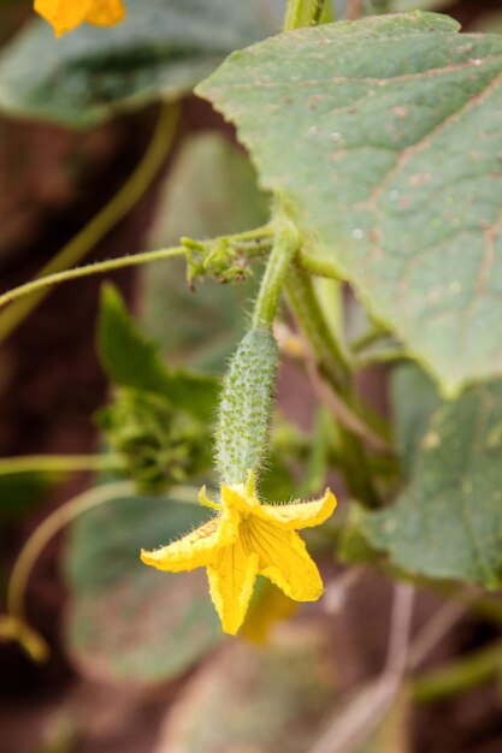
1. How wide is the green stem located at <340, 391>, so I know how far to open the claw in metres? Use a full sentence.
The width across the green stem located at <340, 391> works out to 0.008 metres.
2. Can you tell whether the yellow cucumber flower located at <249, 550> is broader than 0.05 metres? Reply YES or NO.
NO
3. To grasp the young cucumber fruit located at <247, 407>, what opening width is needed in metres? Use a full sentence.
A grasp on the young cucumber fruit located at <247, 407> requires a jaw opening of about 0.010 metres.
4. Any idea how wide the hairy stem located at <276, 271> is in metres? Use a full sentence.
The hairy stem located at <276, 271> measures 0.004 metres across.
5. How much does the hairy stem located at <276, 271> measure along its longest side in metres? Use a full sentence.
The overall length of the hairy stem located at <276, 271> works out to 0.026 metres.
